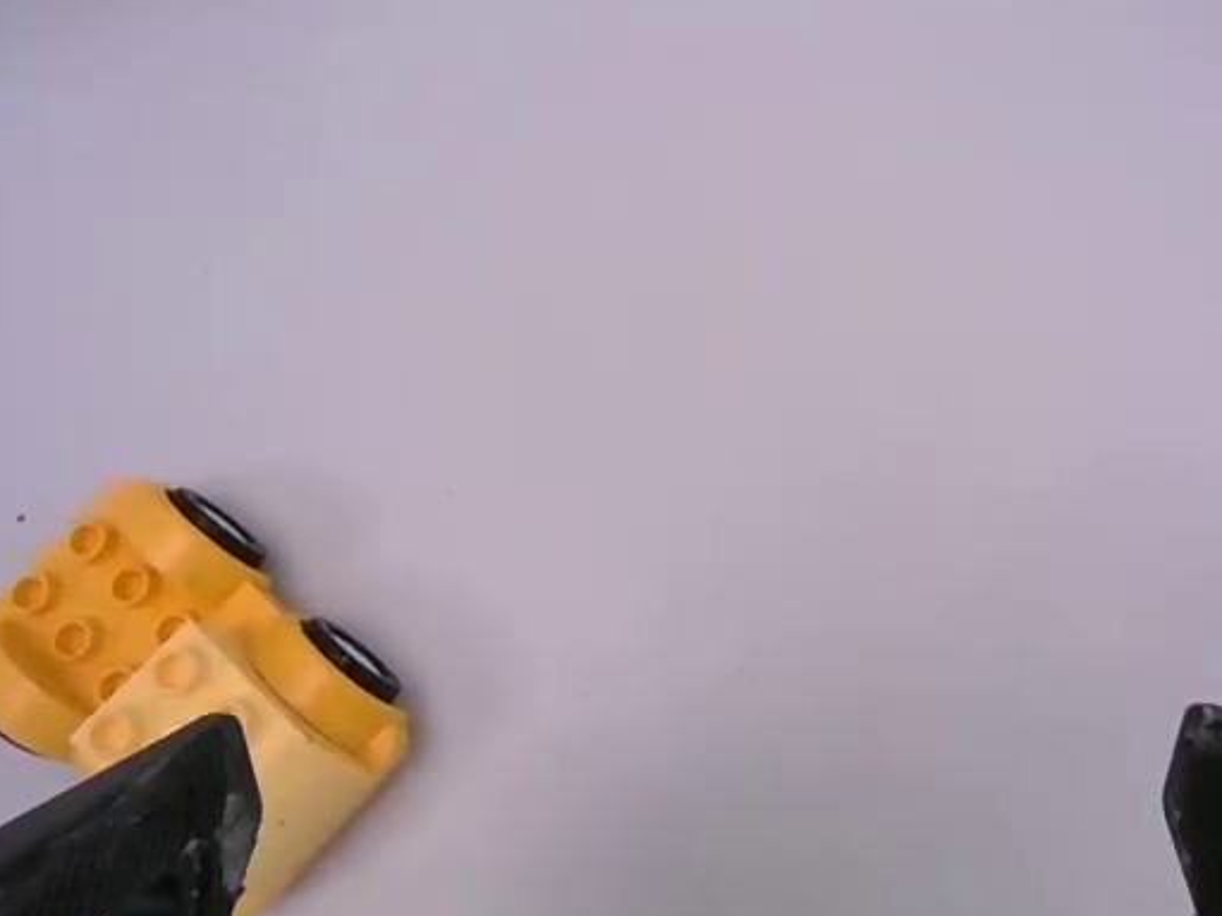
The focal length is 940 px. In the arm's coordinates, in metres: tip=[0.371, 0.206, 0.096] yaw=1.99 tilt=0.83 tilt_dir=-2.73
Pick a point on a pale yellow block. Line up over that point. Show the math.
Pale yellow block: at (192, 678)
Spot straight below the gripper: (714, 780)
Error right in the picture ≈ -0.106 m
Error up in the picture ≈ 0.020 m
Picture right, in the arm's axes = (cos(yaw), sin(yaw)) = (cos(1.99), sin(1.99)) = (-0.407, 0.913)
Picture up, in the arm's axes = (-sin(yaw), cos(yaw)) = (-0.913, -0.407)
Move = error right · picture right + error up · picture up = -0.106 · (-0.407, 0.913) + 0.020 · (-0.913, -0.407) = (0.025, -0.105) m
Target = tip + move = (0.371, 0.206) + (0.025, -0.105) = (0.396, 0.101) m
Distance to move = √(0.025² + (-0.105)²) = 0.108 m
Already lined up (within 0.02 m)? 0.108 ≥ 0.02, so no
